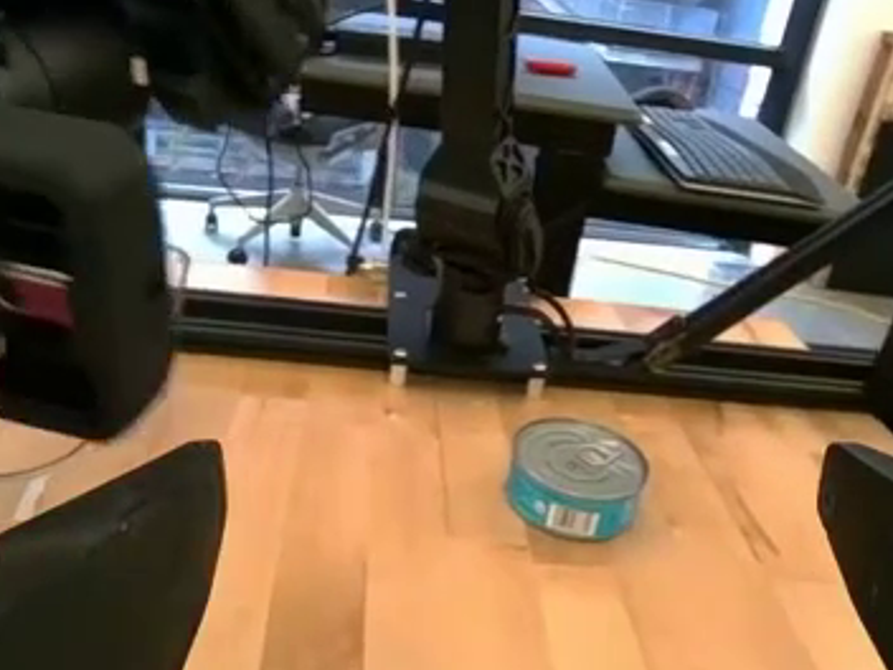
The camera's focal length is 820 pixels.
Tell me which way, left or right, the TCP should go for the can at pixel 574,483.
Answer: From what I can see, right.
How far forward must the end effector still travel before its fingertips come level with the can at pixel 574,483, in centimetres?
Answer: I'd say 34.5 centimetres.
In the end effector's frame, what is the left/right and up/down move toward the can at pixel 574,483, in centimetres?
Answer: Shift 7.2 centimetres right and 20.1 centimetres down.
